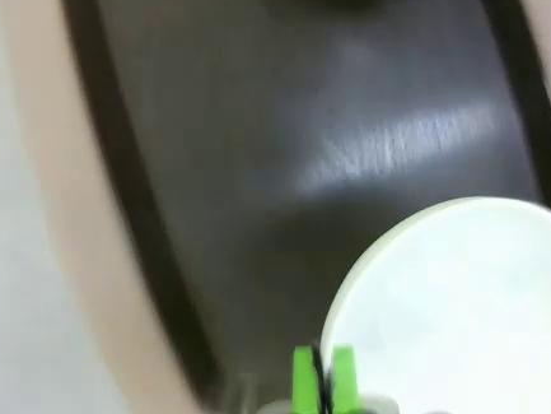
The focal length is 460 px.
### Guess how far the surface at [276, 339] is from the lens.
30.7 cm.

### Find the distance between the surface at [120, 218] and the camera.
30.0 cm.

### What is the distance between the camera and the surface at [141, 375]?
31.4 cm.

